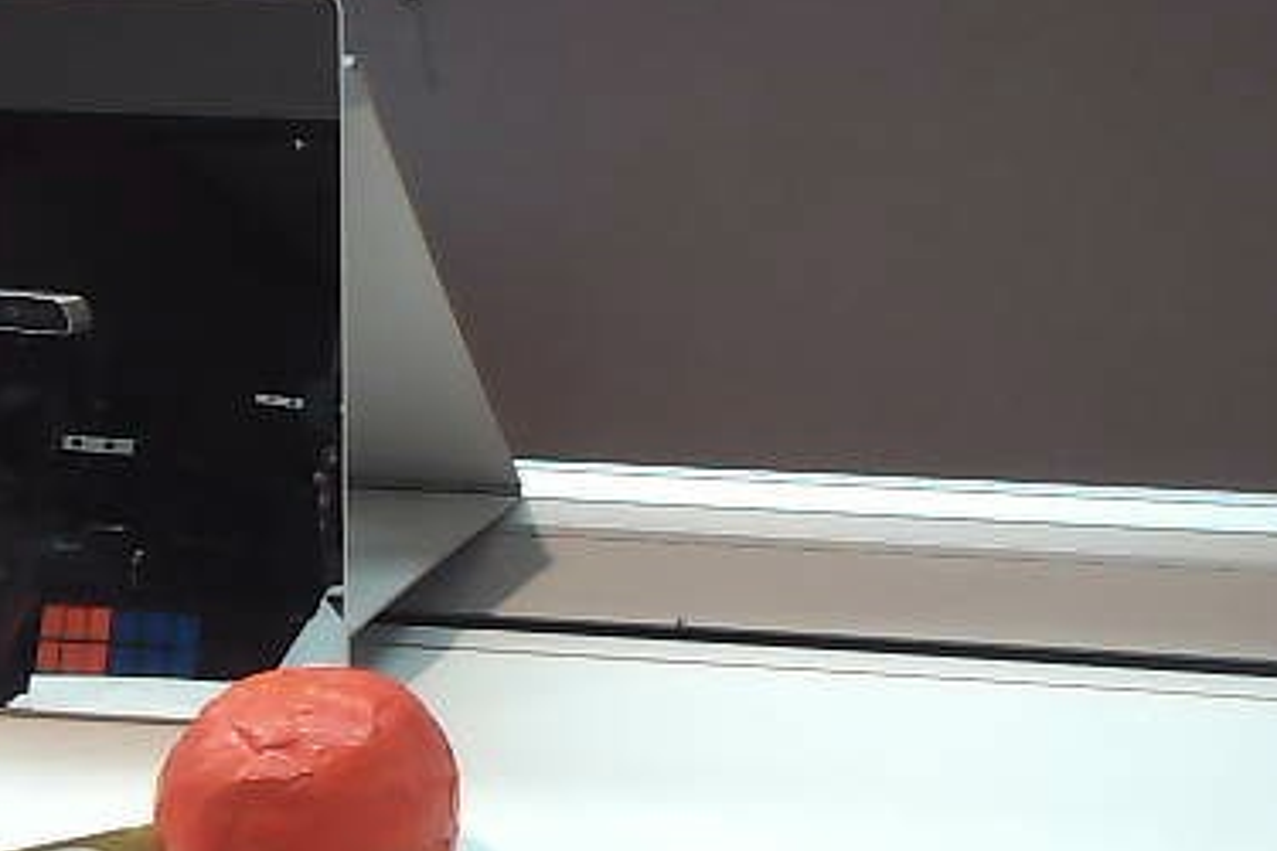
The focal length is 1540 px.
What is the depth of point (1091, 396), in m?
0.650
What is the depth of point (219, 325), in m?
0.495
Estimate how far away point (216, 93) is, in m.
0.481
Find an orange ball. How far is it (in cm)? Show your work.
Position in the image: (311, 784)
Endpoints: (158, 813), (454, 813)
Size in pixels = 454 - 158 = 296 px
Real size ~ 6.9 cm
Depth = focal length * real size / size in pixels = 1540 * 6.9 / 296 = 35.9 cm
